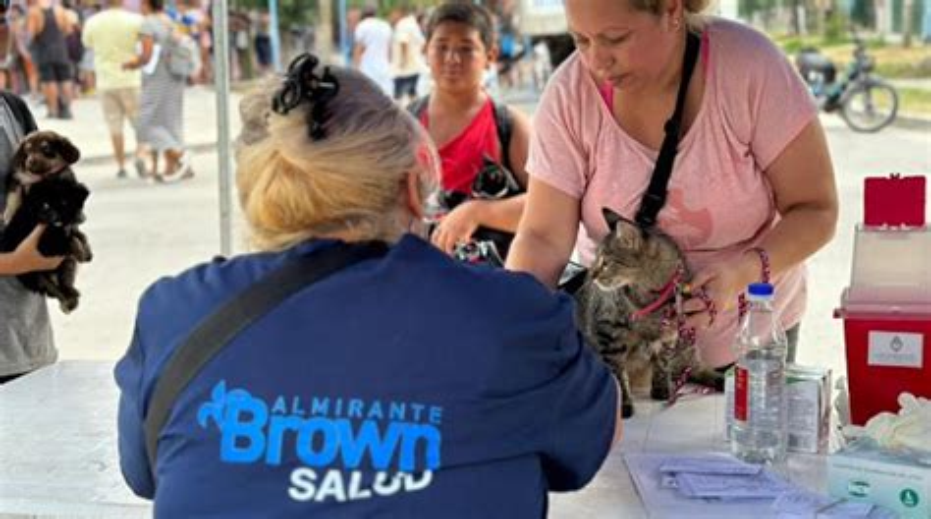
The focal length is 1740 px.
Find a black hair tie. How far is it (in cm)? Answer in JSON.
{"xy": [307, 93], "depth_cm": 183.4}
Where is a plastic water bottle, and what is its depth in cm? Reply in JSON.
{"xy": [761, 382], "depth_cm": 218.8}
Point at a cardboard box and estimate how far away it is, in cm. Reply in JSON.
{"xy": [800, 407], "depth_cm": 222.8}
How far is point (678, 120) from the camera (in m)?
2.43
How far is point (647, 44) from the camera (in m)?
2.41
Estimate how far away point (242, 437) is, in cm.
175.1
